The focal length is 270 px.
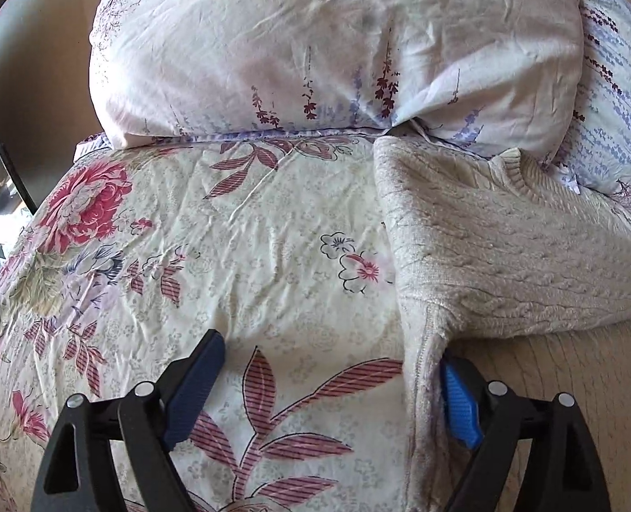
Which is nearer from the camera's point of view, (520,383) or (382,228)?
(520,383)

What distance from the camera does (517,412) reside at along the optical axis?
53 mm

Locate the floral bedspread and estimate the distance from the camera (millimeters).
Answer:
(233,248), 149 millimeters

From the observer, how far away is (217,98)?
0.571 feet

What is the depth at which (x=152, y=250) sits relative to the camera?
14.8 cm

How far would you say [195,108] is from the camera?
0.594ft

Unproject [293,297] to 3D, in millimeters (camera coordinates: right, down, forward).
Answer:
(-10, 20, 130)

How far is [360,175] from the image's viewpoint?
18.7 centimetres

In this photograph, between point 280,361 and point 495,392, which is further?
point 280,361

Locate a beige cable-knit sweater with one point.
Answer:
[500,257]

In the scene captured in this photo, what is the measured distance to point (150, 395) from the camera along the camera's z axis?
64 mm

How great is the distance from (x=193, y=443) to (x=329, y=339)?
7.5cm

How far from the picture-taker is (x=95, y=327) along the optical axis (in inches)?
4.44

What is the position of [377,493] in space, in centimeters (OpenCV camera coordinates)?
(2.3, 9.0, 7.2)

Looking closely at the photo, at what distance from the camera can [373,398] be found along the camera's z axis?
0.10m

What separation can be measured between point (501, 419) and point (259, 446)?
86 mm

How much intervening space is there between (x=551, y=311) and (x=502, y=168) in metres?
0.15

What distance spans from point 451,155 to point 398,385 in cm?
20.3

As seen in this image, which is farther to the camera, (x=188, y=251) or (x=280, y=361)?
(x=188, y=251)
